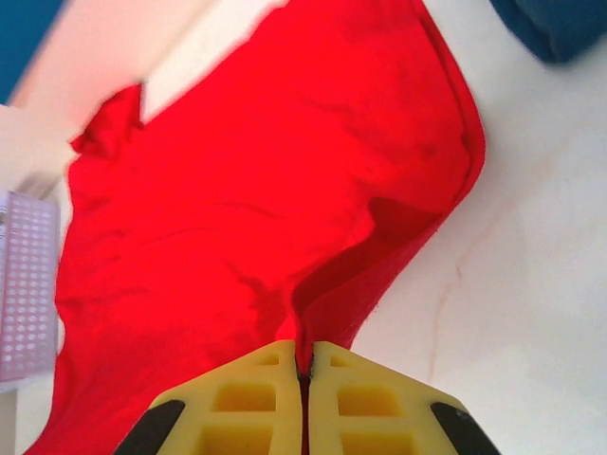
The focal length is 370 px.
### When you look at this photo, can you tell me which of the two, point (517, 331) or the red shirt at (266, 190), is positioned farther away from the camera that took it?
The red shirt at (266, 190).

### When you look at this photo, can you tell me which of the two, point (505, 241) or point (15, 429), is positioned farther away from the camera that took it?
Point (15, 429).

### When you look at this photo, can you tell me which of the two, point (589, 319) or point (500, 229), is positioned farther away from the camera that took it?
Point (500, 229).

